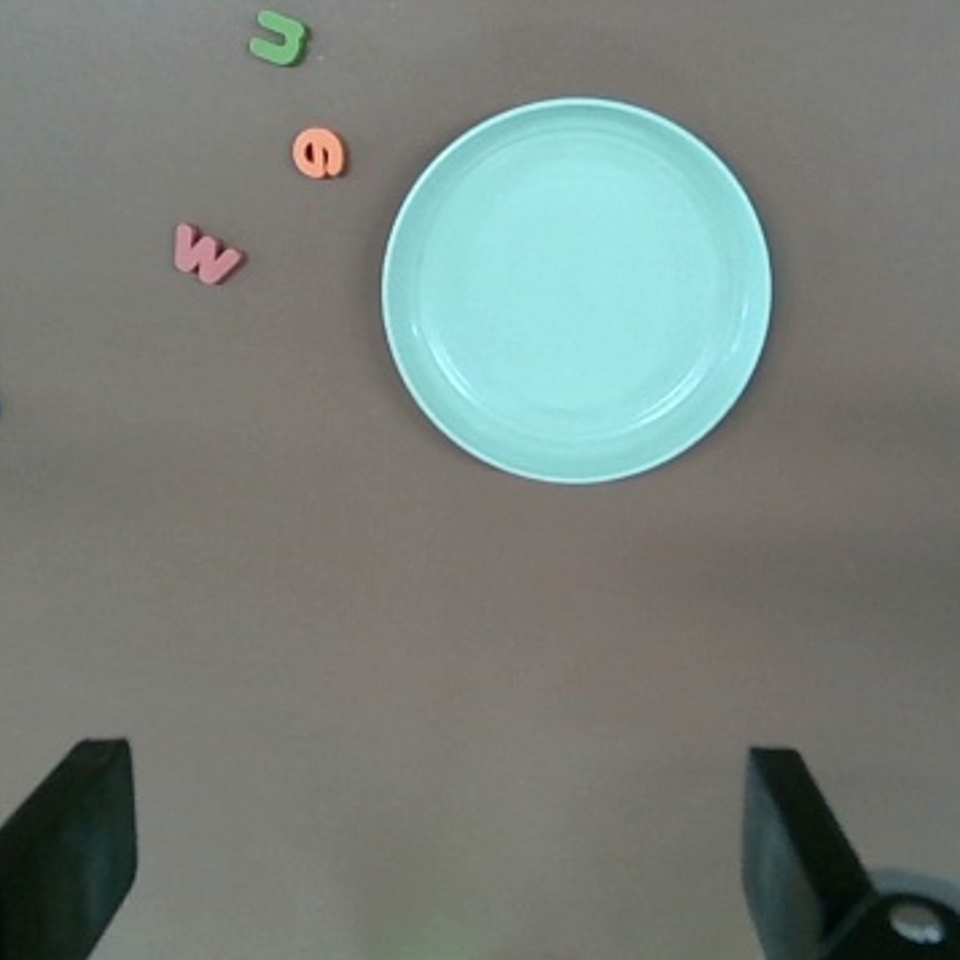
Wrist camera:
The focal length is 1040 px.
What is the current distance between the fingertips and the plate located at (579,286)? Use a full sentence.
The straight-line distance between the gripper tips and the plate located at (579,286) is 40.6 centimeters.
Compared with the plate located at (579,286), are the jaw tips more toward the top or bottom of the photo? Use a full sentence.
The jaw tips are nearer the bottom of the photo than the plate located at (579,286).
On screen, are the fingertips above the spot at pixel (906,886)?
Yes.
